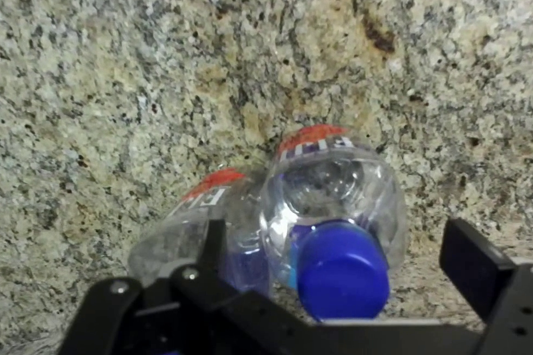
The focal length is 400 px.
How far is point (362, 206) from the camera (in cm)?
16.4
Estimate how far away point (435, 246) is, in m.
0.310
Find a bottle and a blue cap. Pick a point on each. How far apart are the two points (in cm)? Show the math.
Bottle: pixel (333, 229), depth ≈ 14.1 cm
Blue cap: pixel (343, 289), depth ≈ 12.8 cm
Difference across the image ≈ 1.8 cm
Depth difference = 14.1 − 12.8 = 1.3 cm
Total distance = √(difference across the image² + depth difference²) = √(1.8² + 1.3²) = 2.2 cm
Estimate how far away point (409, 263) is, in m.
0.308
